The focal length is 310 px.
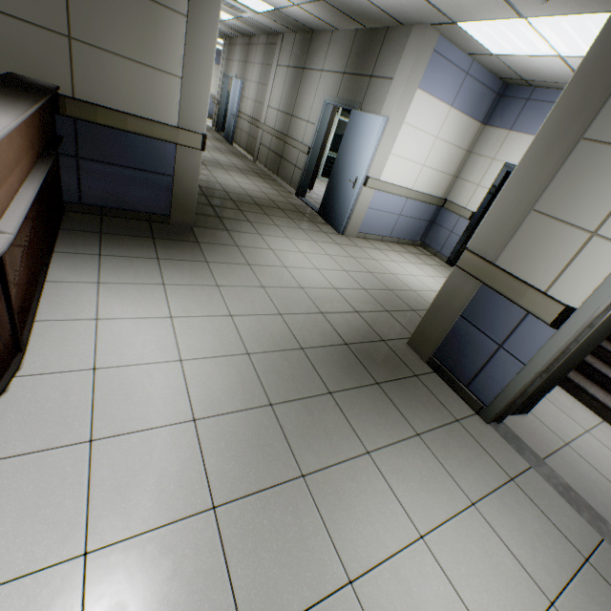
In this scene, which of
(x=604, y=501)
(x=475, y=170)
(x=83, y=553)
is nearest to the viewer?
(x=83, y=553)

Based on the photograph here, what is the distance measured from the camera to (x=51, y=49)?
2.69 metres

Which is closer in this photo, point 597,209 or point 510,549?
point 510,549

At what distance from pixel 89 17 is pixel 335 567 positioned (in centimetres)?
444

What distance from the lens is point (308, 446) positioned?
1.90 metres

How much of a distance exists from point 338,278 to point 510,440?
257cm

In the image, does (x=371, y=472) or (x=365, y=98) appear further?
(x=365, y=98)

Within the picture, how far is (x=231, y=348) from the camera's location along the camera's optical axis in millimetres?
2404

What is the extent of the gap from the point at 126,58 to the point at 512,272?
13.1ft

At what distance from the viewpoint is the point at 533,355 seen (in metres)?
2.32

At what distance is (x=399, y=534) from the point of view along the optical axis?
1629 mm

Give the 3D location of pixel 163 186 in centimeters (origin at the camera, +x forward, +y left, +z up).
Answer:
(371, 172, 144)

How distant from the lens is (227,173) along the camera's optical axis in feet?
24.3

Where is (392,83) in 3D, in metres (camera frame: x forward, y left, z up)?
(4.95, -1.42, 3.60)

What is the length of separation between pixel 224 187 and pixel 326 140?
3223 millimetres

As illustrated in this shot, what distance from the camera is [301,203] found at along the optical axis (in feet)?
23.4

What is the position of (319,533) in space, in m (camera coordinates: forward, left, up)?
(1.51, -0.07, -1.13)

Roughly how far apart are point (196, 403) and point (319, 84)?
7391 millimetres

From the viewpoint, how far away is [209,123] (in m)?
15.6

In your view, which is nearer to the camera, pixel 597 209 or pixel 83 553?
pixel 83 553

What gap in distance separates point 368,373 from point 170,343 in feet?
5.35

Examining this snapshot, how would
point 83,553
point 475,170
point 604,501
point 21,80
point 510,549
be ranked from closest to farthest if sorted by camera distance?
1. point 83,553
2. point 510,549
3. point 604,501
4. point 21,80
5. point 475,170

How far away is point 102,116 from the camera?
305cm
